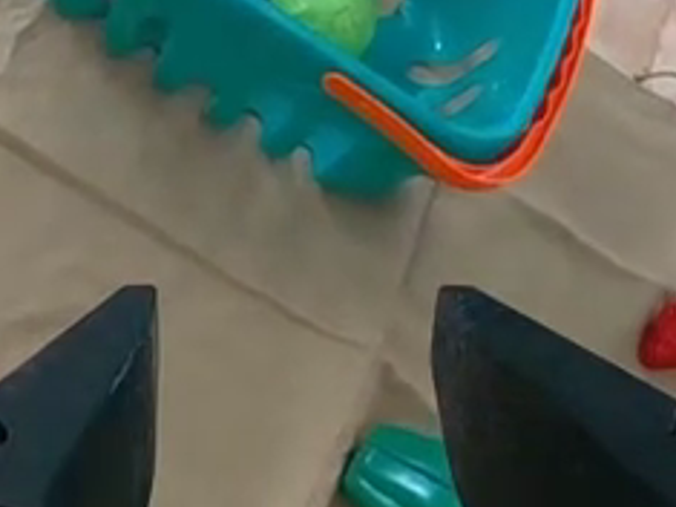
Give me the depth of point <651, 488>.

Roughly 6.8 centimeters

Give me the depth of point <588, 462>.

Roughly 7.5 centimeters

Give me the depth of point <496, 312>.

Roughly 10.1 centimeters

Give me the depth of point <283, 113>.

Roughly 35.8 centimeters

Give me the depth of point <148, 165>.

Roughly 37.4 centimeters

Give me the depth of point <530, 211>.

Roughly 45.4 centimeters

